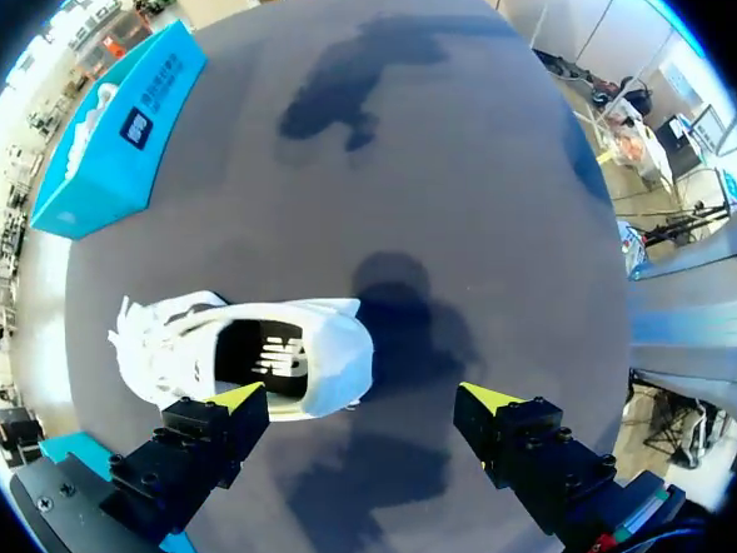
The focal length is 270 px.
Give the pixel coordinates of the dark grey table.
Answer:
(466, 207)

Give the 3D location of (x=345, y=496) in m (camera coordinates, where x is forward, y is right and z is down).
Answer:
(0.200, -0.022, 0.222)

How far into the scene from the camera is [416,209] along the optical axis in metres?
0.24

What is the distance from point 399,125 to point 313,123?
0.10 m

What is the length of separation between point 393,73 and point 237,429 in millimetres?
398

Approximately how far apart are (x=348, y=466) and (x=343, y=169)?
296mm

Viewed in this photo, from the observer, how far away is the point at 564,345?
0.696 feet

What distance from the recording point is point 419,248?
0.24 m

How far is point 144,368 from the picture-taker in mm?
152

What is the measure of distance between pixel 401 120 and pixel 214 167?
0.23m

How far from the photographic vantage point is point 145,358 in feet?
0.50

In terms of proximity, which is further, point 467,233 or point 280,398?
point 467,233

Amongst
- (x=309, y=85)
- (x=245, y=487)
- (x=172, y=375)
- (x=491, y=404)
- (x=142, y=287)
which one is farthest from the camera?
(x=309, y=85)

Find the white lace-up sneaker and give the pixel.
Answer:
(247, 358)

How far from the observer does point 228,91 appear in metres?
0.30

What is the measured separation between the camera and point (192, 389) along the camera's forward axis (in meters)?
0.13

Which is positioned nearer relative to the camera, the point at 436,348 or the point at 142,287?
the point at 436,348

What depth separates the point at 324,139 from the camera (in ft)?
0.87

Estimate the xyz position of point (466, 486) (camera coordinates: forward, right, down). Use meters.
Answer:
(0.194, 0.102, 0.213)
